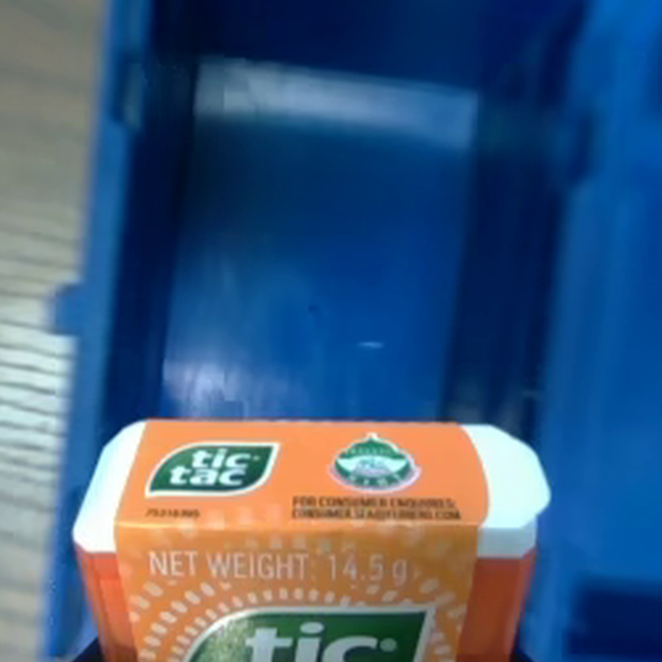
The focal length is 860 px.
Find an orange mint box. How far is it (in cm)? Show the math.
Position in the image: (304, 549)
Opposite edges: (98, 631), (512, 631)
Span in pixels = 512 − 98 = 414 px
Actual span ≈ 3.5 cm
Depth = focal length × actual span ÷ span in pixels = 860 × 3.5 ÷ 414 = 7.3 cm
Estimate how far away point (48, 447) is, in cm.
24.6
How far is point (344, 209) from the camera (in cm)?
23.7
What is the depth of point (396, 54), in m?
0.213
